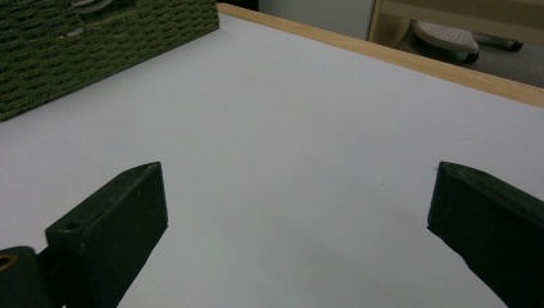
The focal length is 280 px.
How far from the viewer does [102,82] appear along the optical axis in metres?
0.403

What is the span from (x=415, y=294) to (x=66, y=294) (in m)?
0.202

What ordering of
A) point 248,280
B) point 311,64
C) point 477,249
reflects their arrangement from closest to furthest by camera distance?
point 477,249 → point 248,280 → point 311,64

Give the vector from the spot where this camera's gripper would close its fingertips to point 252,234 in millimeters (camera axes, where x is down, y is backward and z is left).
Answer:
(56, -112, 24)

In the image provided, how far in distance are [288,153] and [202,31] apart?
1.114ft

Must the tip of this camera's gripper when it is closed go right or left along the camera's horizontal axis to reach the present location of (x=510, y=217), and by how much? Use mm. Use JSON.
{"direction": "right", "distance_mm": 47}

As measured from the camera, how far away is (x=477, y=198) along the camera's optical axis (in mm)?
72

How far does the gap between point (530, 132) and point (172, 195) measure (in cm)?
37.4

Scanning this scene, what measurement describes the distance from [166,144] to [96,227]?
25.5 cm

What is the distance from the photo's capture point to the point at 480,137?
29.3 cm

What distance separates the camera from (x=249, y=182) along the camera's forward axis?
10.34 inches

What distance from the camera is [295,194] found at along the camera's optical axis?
25.1 cm

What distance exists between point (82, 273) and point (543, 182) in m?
0.343

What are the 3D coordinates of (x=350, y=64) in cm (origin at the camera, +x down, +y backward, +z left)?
(-13.3, -41.2, -11.9)

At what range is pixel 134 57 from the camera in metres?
0.429

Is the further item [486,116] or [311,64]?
[311,64]

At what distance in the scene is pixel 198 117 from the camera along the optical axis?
1.106ft

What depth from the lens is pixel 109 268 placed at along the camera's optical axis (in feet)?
0.217

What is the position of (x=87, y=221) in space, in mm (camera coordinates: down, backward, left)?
(15, -62, 41)

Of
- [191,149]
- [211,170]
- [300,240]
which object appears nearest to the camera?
[300,240]

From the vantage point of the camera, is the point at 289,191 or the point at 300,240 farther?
the point at 289,191

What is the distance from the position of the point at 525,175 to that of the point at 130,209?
1.075 feet

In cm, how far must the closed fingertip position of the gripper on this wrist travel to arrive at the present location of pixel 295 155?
17.3

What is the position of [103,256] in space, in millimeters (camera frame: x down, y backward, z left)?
(24, -64, 39)

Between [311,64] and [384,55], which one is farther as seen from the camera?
[384,55]

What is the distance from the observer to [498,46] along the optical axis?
5.300 ft

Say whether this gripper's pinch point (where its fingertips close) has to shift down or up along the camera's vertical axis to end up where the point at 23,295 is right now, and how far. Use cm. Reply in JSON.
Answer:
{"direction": "down", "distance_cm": 1.7}
